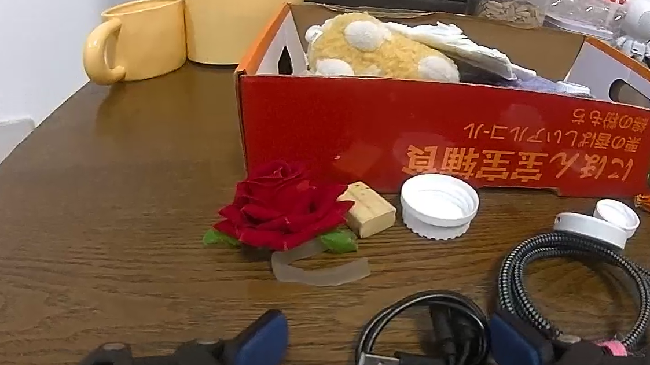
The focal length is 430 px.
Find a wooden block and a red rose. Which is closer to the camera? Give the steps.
Wooden block: pixel (371, 213), depth ≈ 21.4 cm
Red rose: pixel (278, 210), depth ≈ 18.3 cm
Depths: 18.3 < 21.4
Answer: red rose
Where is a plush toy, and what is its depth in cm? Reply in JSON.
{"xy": [352, 43], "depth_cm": 24.5}
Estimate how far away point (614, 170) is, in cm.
25.5
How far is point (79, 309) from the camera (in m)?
0.157
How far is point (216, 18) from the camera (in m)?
0.389
